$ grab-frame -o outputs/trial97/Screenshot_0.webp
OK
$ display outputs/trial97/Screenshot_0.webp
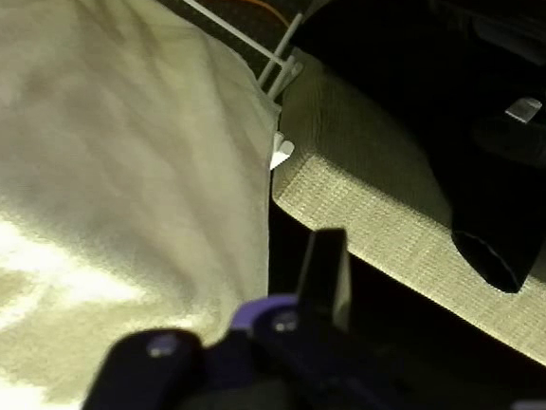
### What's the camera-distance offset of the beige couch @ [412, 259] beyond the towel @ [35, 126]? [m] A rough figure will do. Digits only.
0.34

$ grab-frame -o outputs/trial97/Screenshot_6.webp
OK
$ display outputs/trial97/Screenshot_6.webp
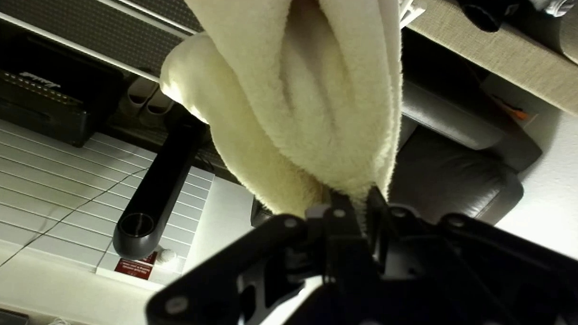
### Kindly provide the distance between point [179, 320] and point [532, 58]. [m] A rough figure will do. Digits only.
1.24

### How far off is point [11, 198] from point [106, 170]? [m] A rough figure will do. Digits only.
0.37

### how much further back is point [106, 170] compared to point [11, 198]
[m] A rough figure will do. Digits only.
0.27

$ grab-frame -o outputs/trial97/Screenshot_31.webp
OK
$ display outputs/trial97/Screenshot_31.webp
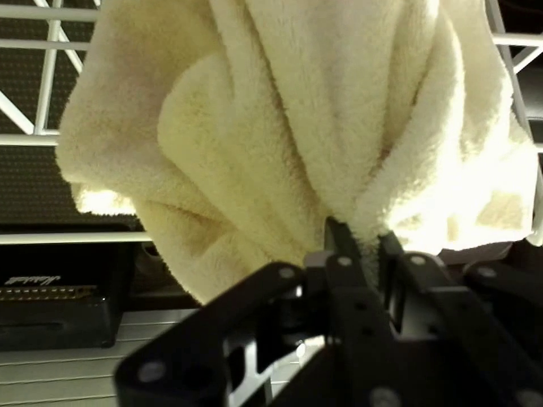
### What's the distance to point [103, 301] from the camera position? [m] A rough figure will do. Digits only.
1.24

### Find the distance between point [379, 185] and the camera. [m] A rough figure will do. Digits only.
0.15

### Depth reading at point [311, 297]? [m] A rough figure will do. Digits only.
0.12

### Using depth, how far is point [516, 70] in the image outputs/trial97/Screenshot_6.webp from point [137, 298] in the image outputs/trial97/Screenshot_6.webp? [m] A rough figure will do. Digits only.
1.50

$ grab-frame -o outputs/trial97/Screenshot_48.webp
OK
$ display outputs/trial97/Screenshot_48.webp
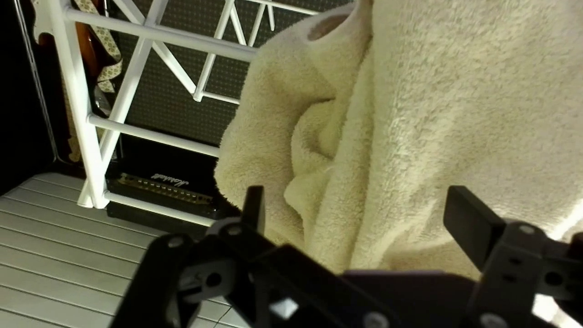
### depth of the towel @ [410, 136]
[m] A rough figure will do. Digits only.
0.18

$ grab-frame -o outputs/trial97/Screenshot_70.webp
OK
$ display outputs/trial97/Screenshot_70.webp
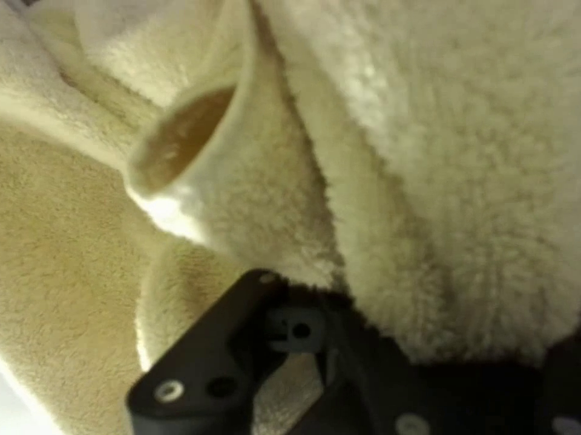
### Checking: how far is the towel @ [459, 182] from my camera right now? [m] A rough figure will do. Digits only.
0.09

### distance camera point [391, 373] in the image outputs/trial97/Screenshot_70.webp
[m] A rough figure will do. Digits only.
0.08

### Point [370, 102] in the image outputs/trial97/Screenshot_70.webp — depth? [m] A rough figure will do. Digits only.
0.09

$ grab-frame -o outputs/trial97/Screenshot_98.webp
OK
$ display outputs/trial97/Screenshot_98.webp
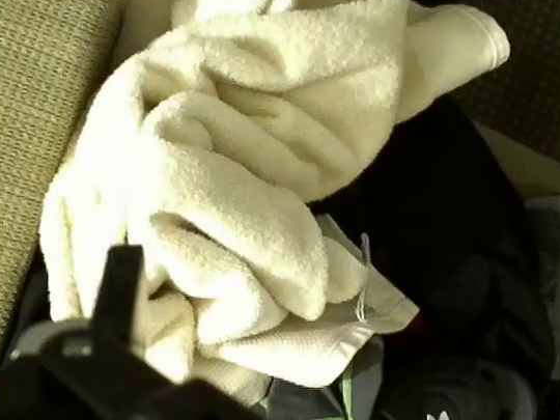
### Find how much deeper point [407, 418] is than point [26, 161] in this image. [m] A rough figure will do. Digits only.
0.12

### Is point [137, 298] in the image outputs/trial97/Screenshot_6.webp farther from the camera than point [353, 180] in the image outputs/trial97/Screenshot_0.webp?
yep

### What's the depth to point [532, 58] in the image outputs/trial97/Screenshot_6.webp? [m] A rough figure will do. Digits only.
1.02

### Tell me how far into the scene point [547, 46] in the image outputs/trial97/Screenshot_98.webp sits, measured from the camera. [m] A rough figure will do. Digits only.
1.37

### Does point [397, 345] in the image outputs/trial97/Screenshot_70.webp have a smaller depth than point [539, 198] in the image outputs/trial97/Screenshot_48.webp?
yep

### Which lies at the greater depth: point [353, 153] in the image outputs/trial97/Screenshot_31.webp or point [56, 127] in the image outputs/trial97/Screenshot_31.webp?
point [56, 127] in the image outputs/trial97/Screenshot_31.webp

